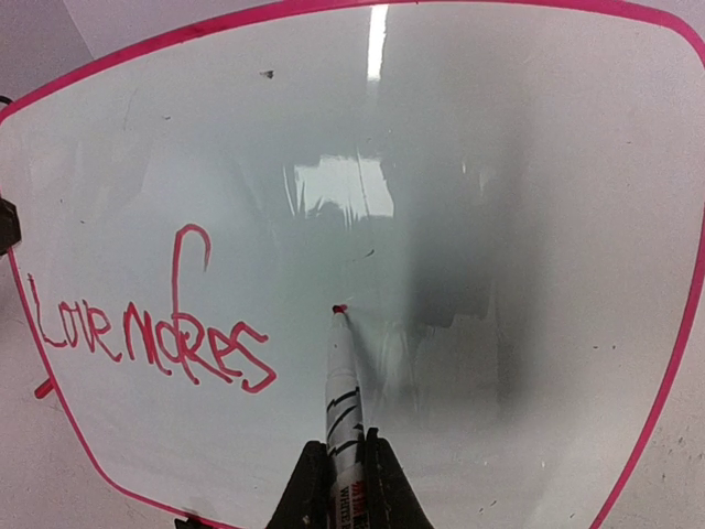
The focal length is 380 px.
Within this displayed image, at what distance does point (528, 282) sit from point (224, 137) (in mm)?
115

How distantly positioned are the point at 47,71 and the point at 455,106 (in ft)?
2.778

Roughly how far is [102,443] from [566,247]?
0.954ft

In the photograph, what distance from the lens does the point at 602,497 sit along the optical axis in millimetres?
142

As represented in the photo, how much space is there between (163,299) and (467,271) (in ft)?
0.405

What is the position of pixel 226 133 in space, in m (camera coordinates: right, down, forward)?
(-0.041, -0.046, 0.121)

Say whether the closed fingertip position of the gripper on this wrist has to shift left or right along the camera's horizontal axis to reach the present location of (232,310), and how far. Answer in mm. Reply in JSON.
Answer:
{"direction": "left", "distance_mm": 46}

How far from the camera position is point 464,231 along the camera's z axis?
0.117 metres

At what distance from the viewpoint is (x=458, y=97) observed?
103 mm

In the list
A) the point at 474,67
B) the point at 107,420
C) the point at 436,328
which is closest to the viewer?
the point at 474,67

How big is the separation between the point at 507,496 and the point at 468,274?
0.121m

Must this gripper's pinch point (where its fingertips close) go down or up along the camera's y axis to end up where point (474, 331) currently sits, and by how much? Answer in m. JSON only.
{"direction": "up", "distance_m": 0.028}

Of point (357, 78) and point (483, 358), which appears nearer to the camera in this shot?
point (357, 78)

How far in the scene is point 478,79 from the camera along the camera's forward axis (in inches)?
3.93

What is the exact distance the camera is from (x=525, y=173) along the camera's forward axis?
10.6 centimetres

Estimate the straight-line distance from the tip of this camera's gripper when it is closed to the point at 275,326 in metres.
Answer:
0.064

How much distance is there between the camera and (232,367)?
6.11 inches

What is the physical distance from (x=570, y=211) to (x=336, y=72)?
86mm

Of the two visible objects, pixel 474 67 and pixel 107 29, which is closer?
pixel 474 67

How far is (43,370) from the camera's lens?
0.342m

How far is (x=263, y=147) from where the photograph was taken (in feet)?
0.395

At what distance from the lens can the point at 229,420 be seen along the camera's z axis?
0.168 metres

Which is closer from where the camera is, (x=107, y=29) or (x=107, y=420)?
(x=107, y=420)

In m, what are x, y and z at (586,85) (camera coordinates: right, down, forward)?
(0.075, -0.056, 0.092)

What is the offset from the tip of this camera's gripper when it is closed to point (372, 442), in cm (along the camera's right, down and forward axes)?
(0.5, -0.8, -0.7)

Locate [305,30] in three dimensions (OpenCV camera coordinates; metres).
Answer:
(-0.012, -0.075, 0.104)

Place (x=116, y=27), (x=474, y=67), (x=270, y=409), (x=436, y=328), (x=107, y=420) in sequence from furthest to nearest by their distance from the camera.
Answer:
(x=116, y=27)
(x=107, y=420)
(x=270, y=409)
(x=436, y=328)
(x=474, y=67)
